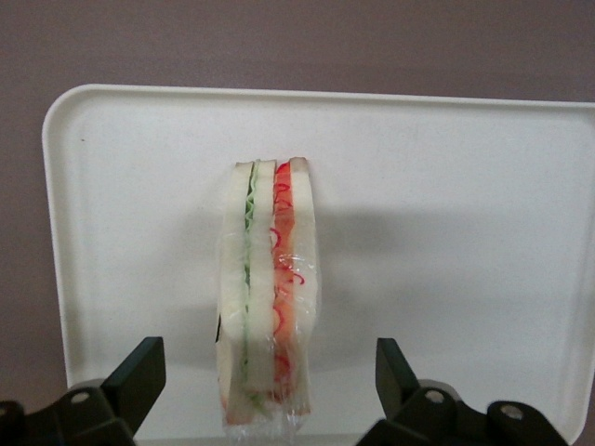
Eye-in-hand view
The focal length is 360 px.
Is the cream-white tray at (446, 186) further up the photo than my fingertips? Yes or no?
Yes.
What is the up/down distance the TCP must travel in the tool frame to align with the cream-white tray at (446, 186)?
Up 66 mm.
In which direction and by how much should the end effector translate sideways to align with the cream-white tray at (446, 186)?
Right 112 mm.
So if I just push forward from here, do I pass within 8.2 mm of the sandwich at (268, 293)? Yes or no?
No.
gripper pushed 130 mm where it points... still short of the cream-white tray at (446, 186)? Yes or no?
No.
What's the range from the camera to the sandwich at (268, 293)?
170 mm.
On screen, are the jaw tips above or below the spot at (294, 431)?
Above.
